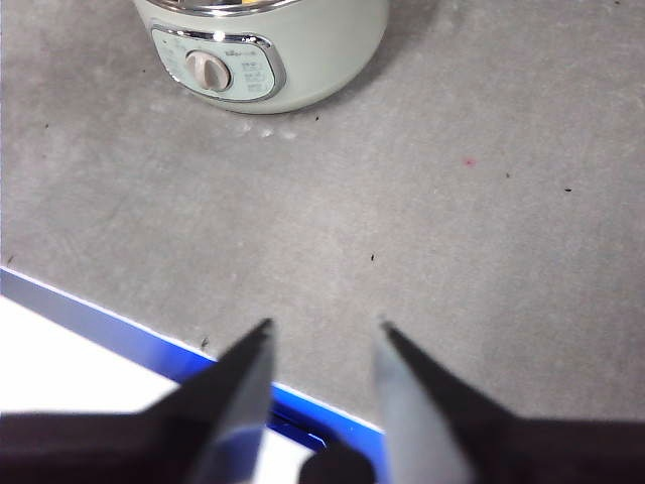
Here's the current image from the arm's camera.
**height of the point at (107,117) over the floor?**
0.0 cm

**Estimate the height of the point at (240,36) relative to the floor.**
11.4 cm

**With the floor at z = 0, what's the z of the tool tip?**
24.9 cm

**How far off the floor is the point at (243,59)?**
9.6 cm

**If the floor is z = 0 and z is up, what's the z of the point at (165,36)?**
10.5 cm

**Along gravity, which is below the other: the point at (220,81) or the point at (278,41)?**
the point at (220,81)

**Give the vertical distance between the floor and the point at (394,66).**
0.0 cm

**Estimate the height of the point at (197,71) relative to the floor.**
8.7 cm

